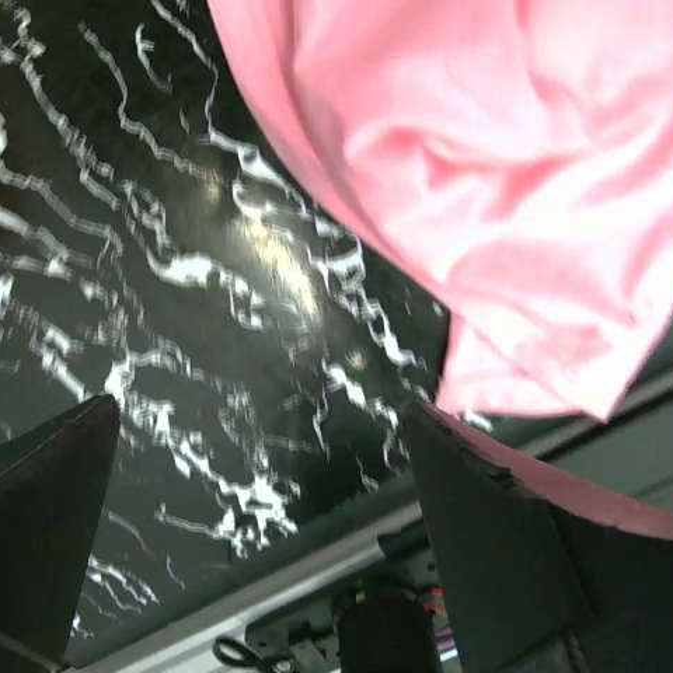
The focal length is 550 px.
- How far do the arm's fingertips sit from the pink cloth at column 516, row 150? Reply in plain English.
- Estimated at 14.7 centimetres.
